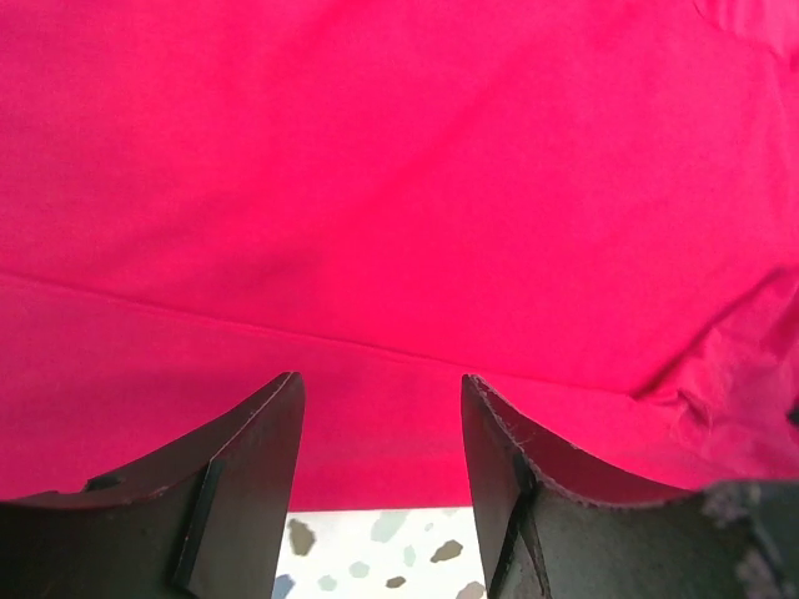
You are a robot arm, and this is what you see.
forward gap from the jaw tips along the gripper's pointing direction to the red cloth @ (381, 199) - 11.3 centimeters.
